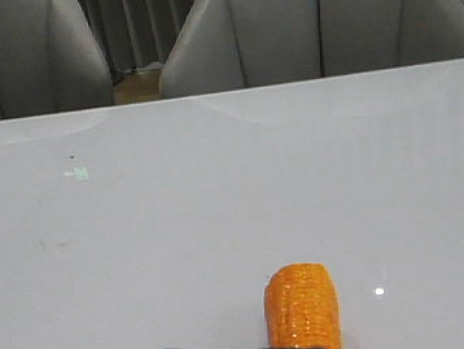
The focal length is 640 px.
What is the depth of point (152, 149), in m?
0.726
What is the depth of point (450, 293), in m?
0.413
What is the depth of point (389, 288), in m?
0.429
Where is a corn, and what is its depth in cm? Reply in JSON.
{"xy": [305, 310], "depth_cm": 34.9}
